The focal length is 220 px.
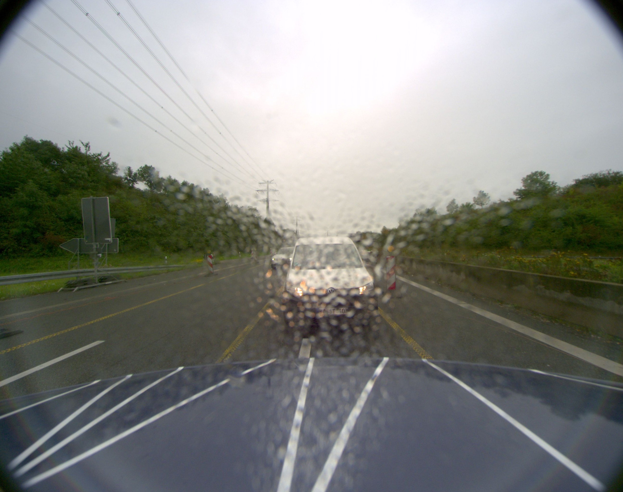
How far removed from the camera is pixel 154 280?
11965mm

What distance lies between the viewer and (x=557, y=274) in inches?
174

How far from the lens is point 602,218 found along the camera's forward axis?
116 feet

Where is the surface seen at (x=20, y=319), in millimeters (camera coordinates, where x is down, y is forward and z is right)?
(1813, 5566, -7429)

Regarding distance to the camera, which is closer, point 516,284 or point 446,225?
point 516,284

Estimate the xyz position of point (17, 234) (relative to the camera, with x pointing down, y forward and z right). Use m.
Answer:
(-1.25, 19.40, -26.19)

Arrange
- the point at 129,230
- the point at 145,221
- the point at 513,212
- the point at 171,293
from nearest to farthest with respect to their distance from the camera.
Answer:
the point at 171,293 < the point at 129,230 < the point at 145,221 < the point at 513,212

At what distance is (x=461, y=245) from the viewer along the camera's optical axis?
5175 centimetres

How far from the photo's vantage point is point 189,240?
1283 inches

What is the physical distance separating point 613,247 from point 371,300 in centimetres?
5518

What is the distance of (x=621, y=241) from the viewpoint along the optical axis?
33.0 metres

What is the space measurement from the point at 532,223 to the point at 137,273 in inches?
2413

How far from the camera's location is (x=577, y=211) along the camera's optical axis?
37.9 m

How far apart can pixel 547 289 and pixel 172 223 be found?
38.1 metres

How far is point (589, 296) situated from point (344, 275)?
4.08m

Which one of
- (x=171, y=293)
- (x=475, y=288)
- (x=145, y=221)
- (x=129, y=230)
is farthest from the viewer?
(x=145, y=221)

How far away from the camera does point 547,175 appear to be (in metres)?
51.9

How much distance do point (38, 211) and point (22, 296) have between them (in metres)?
20.8

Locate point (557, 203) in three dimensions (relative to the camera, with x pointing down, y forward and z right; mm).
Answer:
(-9444, 45532, 50915)

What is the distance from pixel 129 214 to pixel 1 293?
23.6 m

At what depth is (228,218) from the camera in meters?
53.6

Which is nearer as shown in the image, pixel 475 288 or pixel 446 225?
pixel 475 288

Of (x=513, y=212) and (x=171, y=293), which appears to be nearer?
(x=171, y=293)
